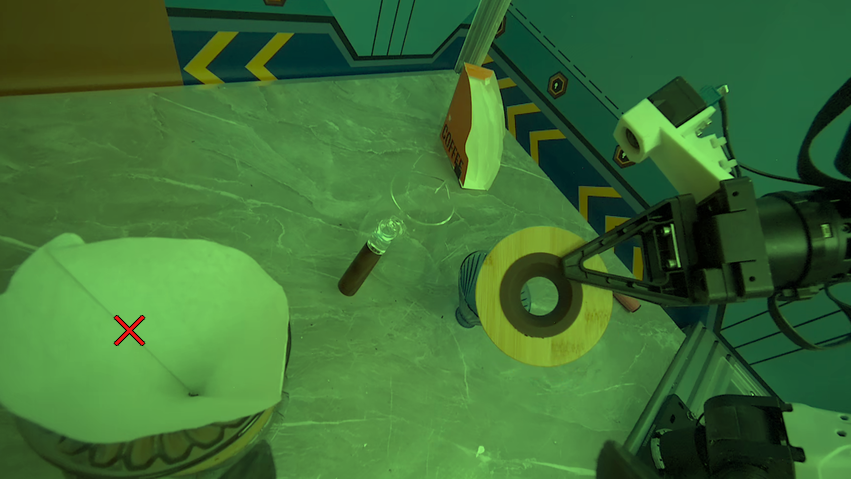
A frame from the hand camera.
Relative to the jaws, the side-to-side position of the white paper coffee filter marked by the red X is 6.5 in left.
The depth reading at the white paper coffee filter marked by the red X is 7.1 in.
